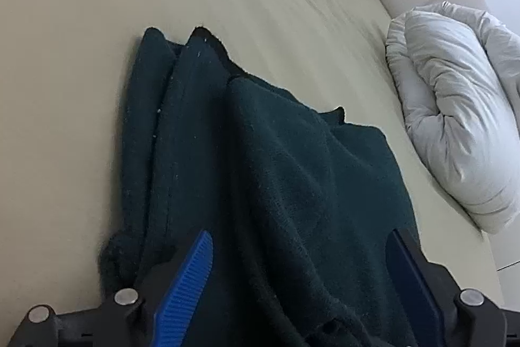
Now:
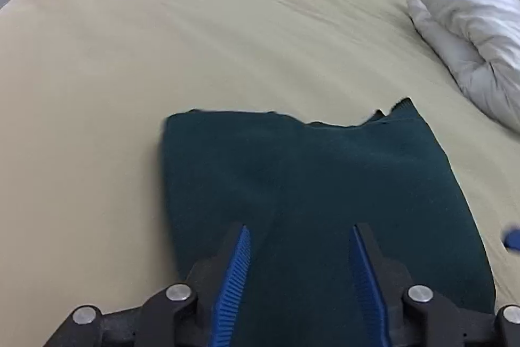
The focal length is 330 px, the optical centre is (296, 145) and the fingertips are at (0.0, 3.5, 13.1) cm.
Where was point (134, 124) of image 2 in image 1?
[126, 21]
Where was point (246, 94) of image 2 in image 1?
[235, 39]
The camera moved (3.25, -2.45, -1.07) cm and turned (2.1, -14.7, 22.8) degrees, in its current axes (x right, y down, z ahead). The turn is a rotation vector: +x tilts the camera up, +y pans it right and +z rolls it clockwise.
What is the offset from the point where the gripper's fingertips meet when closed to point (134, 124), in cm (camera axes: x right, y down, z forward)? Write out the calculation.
Same point in image 1: (126, 21)
Lens distortion: too large to triangulate
Depth ≈ 22.5 cm
Right of the camera ≈ -12.1 cm
Down from the camera ≈ -1.6 cm
From the fingertips = (right, down, depth) − fingertips = (-12.1, -1.6, 22.5) − (0.0, 3.5, 13.1) = (-12.1, -5.1, 9.4) cm
Would closing now pinch that exact spot? no
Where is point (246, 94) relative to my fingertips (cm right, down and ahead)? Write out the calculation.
Same point in image 1: (235, 39)
Lens distortion: too large to triangulate
Depth ≈ 31.1 cm
Right of the camera = (x − centre x) × depth / focal length = (246 − 296) × 31.1 / 330 = -4.7 cm
Down from the camera = (y − centre y) × depth / focal length = (94 − 145) × 31.1 / 330 = -4.8 cm
From the fingertips = (right, down, depth) − fingertips = (-4.7, -4.8, 31.1) − (0.0, 3.5, 13.1) = (-4.7, -8.3, 18.0) cm
Would closing now pinch that exact spot? no
